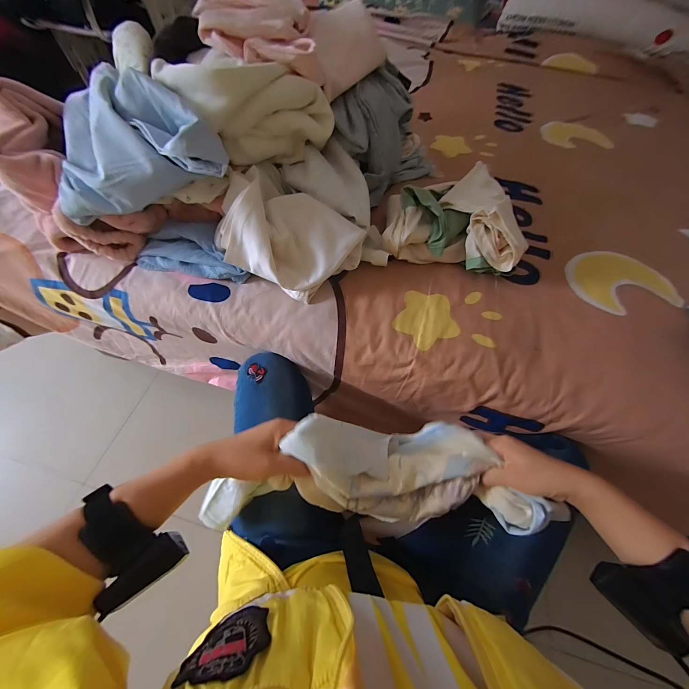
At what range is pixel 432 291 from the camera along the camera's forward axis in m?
0.521

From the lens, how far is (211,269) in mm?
490

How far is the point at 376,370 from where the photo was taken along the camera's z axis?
480 millimetres

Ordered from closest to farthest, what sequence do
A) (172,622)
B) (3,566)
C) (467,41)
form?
(3,566) → (172,622) → (467,41)

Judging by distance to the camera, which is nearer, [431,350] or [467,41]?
[431,350]

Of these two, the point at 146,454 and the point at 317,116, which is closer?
the point at 317,116

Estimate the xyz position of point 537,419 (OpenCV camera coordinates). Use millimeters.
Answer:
(309, 120, 465)

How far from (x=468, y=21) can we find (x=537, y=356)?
138.0 cm

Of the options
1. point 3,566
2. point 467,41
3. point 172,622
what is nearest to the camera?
point 3,566

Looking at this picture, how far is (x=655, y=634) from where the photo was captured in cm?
27.6

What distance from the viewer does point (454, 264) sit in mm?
541

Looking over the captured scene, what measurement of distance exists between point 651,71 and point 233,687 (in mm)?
1721

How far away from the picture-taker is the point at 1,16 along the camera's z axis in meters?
1.064

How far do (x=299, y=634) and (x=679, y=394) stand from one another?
619 mm

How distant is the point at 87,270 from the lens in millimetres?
503

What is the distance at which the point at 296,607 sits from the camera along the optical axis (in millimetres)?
222

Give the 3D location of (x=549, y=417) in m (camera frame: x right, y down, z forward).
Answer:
(0.324, 0.115, 0.459)

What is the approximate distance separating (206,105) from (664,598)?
0.742 metres

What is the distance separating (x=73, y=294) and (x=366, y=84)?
0.645 metres

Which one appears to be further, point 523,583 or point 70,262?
point 70,262

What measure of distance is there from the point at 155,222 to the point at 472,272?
56.5cm

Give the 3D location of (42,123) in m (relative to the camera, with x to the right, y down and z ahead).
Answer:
(-0.470, -0.344, 0.453)

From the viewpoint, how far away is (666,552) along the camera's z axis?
0.925 feet
